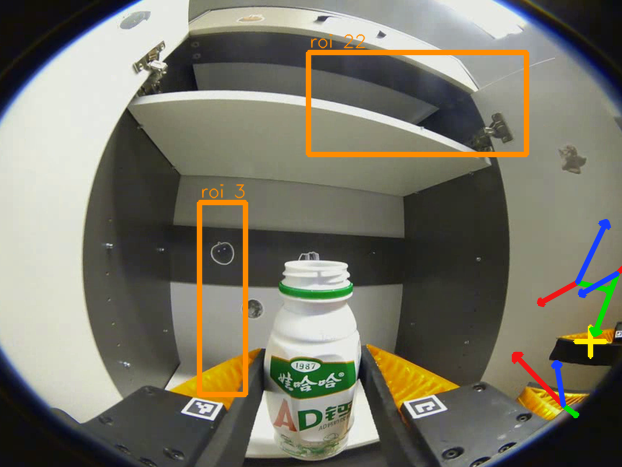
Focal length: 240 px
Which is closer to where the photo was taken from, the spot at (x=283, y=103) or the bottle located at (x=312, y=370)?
the bottle located at (x=312, y=370)
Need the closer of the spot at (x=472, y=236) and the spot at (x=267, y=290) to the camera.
the spot at (x=472, y=236)
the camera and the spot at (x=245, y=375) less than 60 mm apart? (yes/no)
no
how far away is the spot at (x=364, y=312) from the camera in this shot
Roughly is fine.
462 mm
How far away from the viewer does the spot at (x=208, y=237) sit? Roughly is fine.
394 mm
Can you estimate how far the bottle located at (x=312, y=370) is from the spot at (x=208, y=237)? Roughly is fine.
360 mm
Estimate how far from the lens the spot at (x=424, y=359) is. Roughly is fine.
367 mm
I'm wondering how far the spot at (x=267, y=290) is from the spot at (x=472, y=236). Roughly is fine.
379 mm
